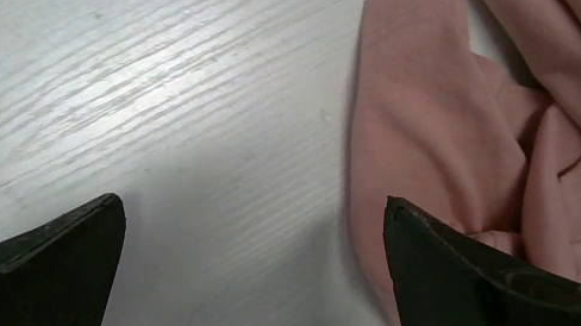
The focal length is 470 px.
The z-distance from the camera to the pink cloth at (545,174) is 18cm.
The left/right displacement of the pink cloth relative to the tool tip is 11cm to the right.
